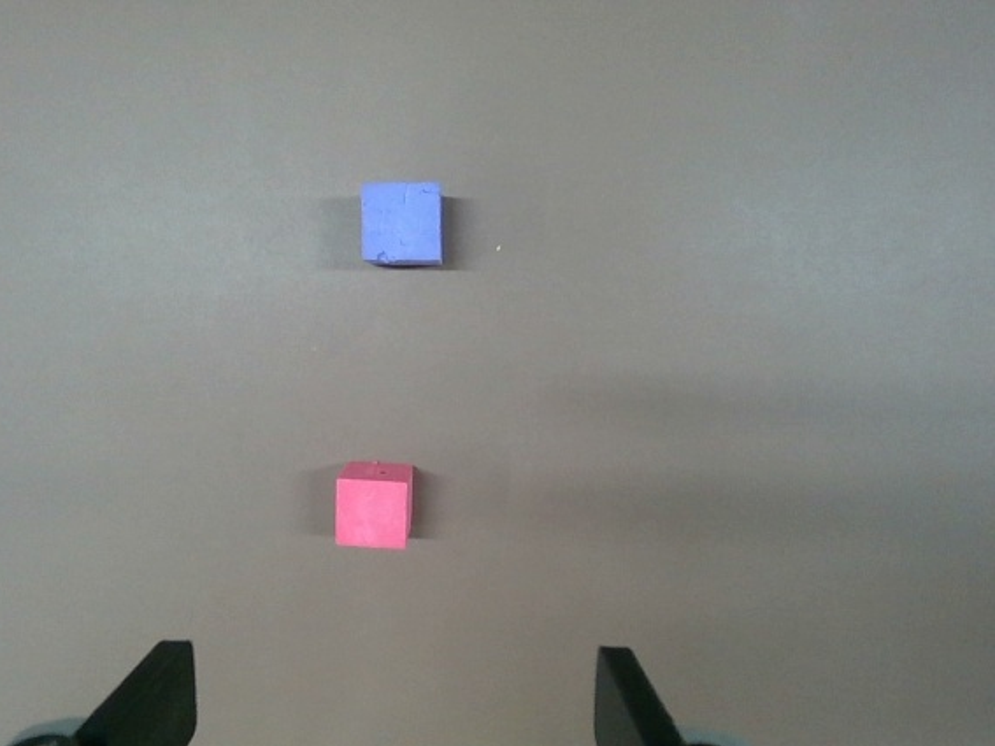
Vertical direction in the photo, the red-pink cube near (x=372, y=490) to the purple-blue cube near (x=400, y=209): up.
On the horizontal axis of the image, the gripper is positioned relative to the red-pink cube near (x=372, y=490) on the right.
